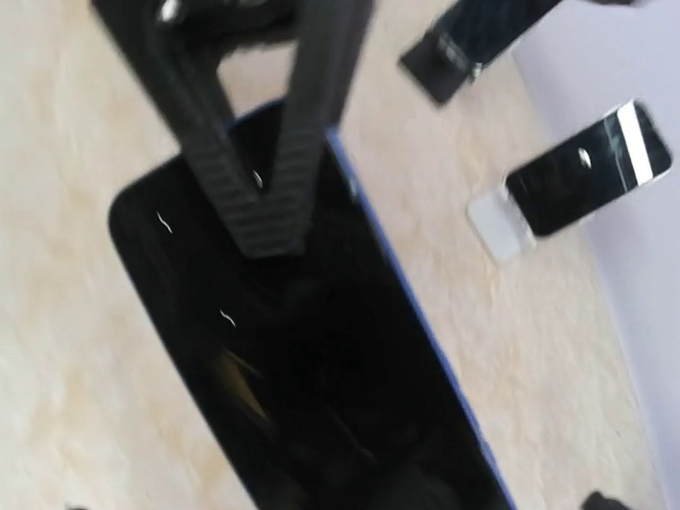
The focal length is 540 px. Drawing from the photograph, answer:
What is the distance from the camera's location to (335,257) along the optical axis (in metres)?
0.137

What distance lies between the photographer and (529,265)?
1.771 ft

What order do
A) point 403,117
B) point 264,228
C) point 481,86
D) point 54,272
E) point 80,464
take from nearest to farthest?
point 264,228 → point 80,464 → point 54,272 → point 403,117 → point 481,86

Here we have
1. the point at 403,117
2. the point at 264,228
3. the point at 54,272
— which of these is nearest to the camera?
the point at 264,228

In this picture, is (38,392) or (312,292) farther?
(38,392)

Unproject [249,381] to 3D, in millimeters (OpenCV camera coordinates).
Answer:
(-23, 35, 145)

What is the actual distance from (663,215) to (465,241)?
0.911ft

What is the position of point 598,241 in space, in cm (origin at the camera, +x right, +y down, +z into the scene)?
(33.5, -1.8, 64.7)

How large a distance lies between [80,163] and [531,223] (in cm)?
38.1

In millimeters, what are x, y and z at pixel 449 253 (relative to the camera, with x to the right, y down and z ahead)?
(102, -2, 477)

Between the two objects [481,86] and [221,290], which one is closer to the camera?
[221,290]

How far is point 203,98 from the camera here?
0.443 ft

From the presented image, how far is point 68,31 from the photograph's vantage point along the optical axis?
0.343 meters

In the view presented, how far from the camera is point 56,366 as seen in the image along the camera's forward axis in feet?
0.885

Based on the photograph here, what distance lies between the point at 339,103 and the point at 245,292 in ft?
0.178

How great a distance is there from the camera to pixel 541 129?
2.200 ft

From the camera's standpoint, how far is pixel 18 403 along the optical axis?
0.252 meters

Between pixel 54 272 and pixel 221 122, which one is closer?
pixel 221 122

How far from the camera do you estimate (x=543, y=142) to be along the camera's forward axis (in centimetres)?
66.0

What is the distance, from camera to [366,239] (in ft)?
0.443

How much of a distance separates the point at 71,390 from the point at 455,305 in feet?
1.011

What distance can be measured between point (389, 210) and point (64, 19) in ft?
0.961

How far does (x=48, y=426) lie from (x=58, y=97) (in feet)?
0.675
